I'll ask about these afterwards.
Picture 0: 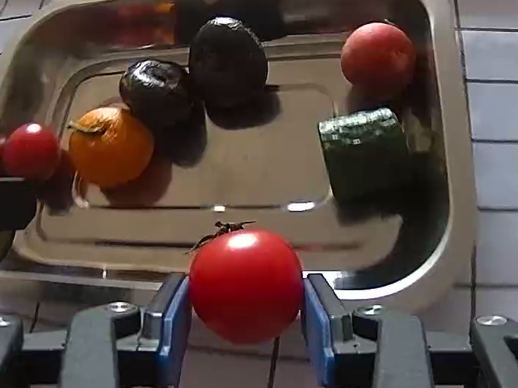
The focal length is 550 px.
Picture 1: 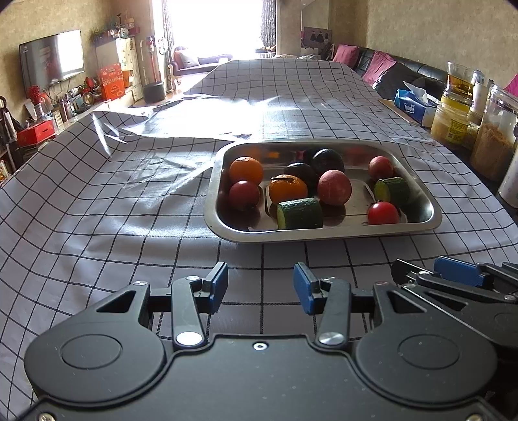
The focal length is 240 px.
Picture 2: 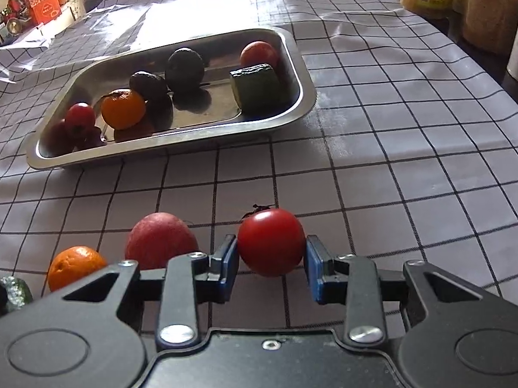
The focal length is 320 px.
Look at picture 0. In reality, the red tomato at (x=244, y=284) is 3 centimetres wide.
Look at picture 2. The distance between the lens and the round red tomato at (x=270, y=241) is 12 centimetres.
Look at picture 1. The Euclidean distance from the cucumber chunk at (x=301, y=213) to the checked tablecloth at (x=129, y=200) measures 22 centimetres.
